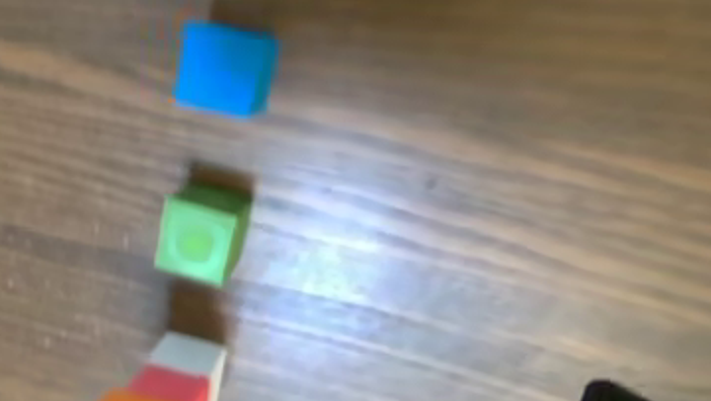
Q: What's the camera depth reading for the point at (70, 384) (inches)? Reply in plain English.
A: The point at (70, 384) is at a depth of 10.2 in.
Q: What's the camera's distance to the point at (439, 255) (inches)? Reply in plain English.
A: The camera is separated from the point at (439, 255) by 9.4 in.
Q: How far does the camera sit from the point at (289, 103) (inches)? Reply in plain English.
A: The range from the camera to the point at (289, 103) is 9.1 in.
